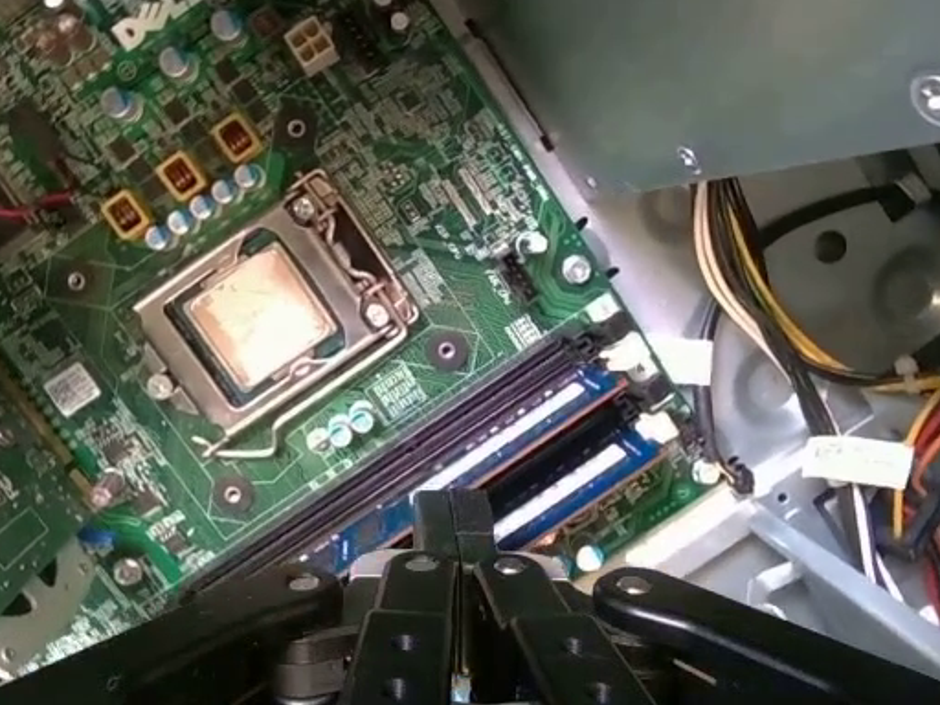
To push the cpu socket off the farther of the photo's left and right edges, which side of it do I poke, left or right? Answer: left
Would turning the camera right swing it away from or toward the cpu socket? Answer: away from
